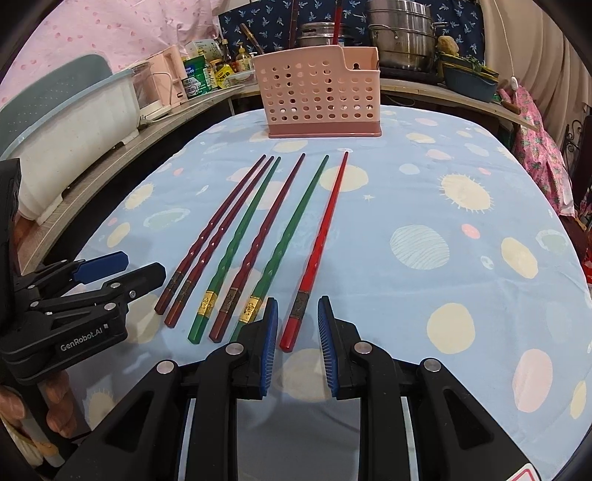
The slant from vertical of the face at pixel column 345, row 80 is 1 degree.
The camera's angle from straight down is 44 degrees.
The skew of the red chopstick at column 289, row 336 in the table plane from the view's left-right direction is 70 degrees.
